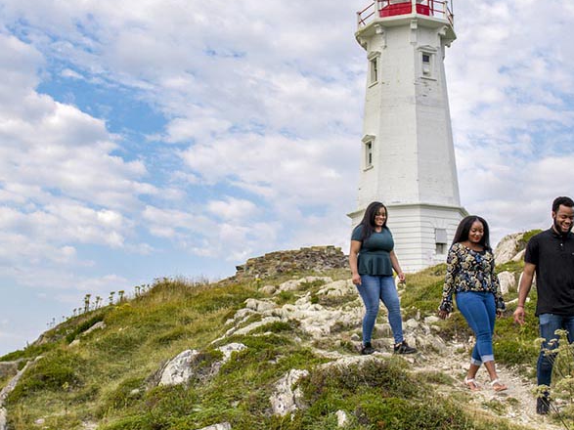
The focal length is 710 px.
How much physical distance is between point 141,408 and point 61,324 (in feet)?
47.4

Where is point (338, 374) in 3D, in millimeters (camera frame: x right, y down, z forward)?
(698, 2163, 9761)

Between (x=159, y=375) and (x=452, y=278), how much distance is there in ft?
18.1

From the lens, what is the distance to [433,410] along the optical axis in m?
8.65

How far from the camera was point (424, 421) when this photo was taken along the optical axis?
847 cm

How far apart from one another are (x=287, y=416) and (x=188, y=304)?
12774 millimetres

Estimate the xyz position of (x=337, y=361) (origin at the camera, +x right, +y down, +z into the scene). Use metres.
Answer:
(0.72, 2.07, 10.20)

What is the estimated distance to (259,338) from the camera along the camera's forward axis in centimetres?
1266

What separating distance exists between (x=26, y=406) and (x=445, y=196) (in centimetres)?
2053

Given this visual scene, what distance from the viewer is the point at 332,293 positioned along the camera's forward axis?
65.4 ft

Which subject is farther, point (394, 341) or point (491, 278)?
point (394, 341)

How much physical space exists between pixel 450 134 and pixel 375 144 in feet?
11.0

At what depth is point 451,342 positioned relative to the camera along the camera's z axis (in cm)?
1419

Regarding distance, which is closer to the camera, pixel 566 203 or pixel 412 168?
pixel 566 203

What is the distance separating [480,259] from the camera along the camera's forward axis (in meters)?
9.92

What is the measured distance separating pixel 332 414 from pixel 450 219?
2203 centimetres

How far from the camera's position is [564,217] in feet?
28.7

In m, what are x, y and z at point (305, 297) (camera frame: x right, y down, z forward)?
(0.53, 2.38, 20.68)

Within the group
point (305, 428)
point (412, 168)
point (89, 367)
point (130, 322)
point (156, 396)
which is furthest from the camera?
point (412, 168)

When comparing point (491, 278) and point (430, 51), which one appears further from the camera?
point (430, 51)

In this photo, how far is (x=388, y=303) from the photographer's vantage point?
11311 millimetres

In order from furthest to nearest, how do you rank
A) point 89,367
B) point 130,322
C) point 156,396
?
point 130,322, point 89,367, point 156,396

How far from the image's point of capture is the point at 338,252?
33.5 meters
